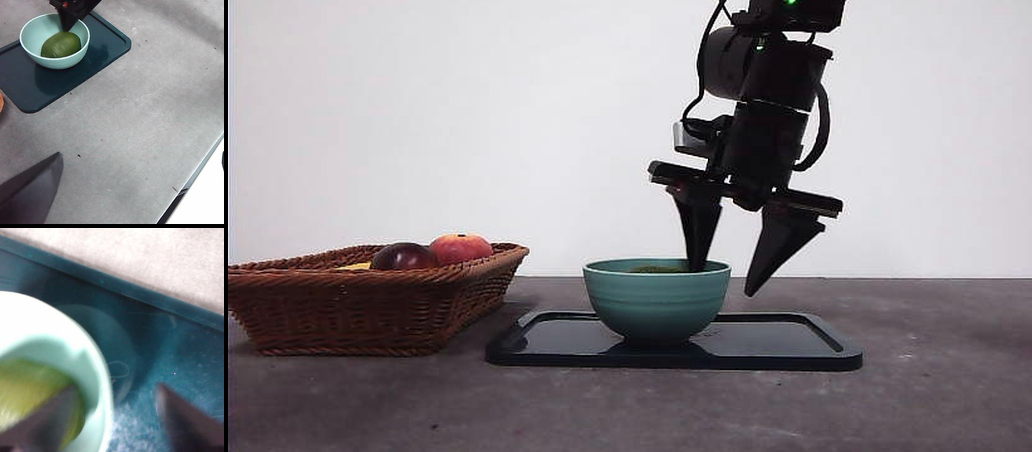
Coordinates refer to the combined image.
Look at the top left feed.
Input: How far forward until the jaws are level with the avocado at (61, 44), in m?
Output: 0.330 m
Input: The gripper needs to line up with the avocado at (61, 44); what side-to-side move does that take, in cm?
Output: left: 15.0 cm
